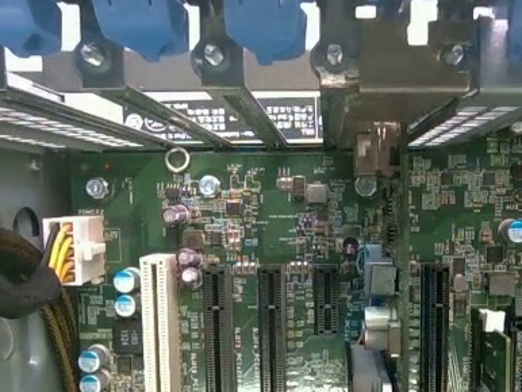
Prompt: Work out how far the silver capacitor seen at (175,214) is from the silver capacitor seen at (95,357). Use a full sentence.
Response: From the silver capacitor seen at (175,214) to the silver capacitor seen at (95,357) it is 0.062 m.

